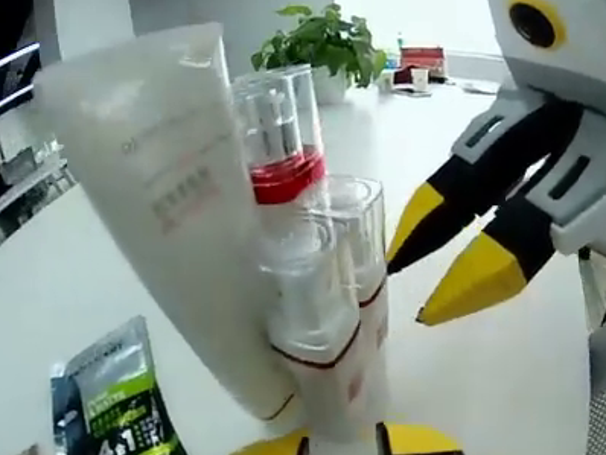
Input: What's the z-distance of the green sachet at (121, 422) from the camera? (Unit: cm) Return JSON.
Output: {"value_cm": 16.7}
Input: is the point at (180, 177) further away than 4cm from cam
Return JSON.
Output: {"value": true}
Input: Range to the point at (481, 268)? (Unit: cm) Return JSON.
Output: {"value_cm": 10.8}
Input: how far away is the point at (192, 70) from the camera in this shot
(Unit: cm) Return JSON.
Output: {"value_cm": 8.2}
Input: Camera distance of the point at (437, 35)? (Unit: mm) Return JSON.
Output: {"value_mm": 1819}
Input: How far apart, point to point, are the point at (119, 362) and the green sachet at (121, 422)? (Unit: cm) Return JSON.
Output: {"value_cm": 5.7}
